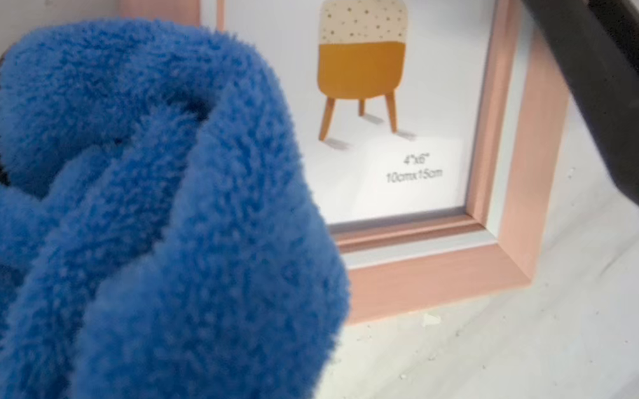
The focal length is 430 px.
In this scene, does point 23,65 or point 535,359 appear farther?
point 535,359

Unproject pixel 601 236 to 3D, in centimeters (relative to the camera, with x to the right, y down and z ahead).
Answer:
(12.1, 1.3, 23.5)

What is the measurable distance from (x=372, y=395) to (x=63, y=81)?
0.17 m

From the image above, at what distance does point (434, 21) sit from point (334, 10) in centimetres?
3.6

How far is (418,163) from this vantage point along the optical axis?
16.0cm

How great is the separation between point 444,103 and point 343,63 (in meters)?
0.04

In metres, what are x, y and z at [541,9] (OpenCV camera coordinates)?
(0.057, -0.049, 0.128)

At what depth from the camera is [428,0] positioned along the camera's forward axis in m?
0.14

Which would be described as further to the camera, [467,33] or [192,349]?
[467,33]

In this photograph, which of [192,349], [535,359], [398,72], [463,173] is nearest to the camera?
[192,349]

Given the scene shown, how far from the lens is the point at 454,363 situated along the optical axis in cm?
21.5

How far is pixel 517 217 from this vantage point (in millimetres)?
182

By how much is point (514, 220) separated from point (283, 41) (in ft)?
0.36

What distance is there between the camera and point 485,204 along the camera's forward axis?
0.575 feet

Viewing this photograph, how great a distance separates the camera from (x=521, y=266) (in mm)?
188

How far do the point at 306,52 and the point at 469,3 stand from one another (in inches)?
2.26

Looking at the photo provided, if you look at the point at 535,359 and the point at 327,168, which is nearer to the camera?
the point at 327,168

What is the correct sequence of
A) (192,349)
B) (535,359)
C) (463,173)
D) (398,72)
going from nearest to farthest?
1. (192,349)
2. (398,72)
3. (463,173)
4. (535,359)

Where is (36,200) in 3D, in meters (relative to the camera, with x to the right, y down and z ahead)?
(-0.058, 0.001, 0.078)

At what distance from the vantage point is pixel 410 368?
203mm

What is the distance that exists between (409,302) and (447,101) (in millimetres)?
65

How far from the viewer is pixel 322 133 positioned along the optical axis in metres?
0.14

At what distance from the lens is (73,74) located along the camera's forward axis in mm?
77
